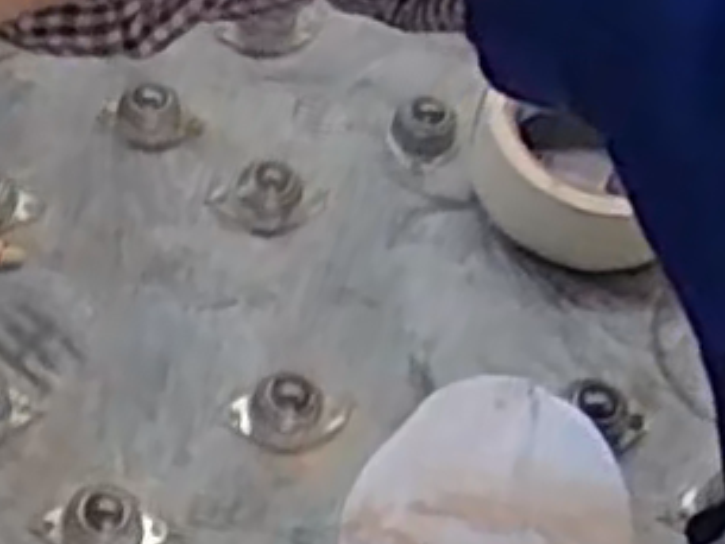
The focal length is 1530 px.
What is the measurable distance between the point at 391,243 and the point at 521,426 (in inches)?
4.19

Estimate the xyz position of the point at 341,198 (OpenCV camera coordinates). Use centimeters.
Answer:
(-0.9, -3.1, 64.8)

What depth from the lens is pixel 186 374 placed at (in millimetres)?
593

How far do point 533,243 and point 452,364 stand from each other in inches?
2.50

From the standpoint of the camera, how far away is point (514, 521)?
0.56 meters

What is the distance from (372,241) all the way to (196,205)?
74mm

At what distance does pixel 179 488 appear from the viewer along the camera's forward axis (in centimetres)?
56.5

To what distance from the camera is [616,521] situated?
575 millimetres

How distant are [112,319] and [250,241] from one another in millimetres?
69

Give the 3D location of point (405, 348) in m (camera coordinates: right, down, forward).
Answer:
(0.016, 0.030, 0.617)

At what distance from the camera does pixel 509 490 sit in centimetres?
56.4

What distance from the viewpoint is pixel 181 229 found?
24.65 inches

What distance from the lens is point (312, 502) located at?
57.8cm

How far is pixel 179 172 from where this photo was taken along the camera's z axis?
633 millimetres

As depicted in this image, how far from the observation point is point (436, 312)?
629 mm

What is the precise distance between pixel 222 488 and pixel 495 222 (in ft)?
0.54

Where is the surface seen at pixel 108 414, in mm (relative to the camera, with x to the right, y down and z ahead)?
(-97, 55, 581)

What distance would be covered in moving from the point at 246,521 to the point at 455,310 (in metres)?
0.13
